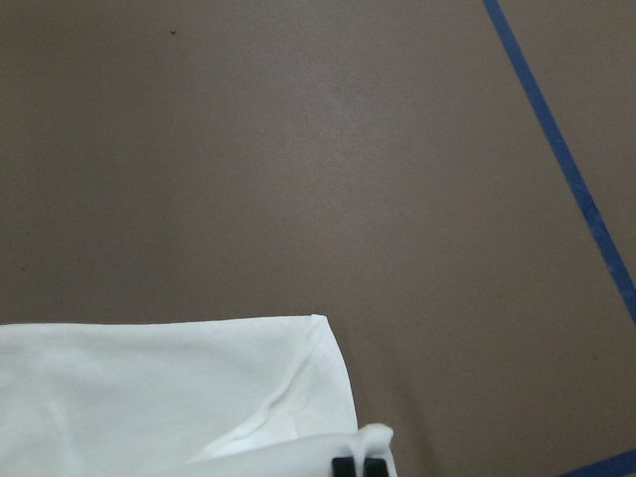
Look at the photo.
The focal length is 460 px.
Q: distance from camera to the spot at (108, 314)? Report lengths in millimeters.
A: 252mm.
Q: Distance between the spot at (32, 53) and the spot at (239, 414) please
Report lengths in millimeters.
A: 267mm.
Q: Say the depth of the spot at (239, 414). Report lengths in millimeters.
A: 237mm.
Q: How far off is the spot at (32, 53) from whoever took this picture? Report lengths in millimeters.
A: 301mm.
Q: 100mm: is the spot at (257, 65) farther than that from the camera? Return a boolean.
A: True
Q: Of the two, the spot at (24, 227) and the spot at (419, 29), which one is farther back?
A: The spot at (419, 29).
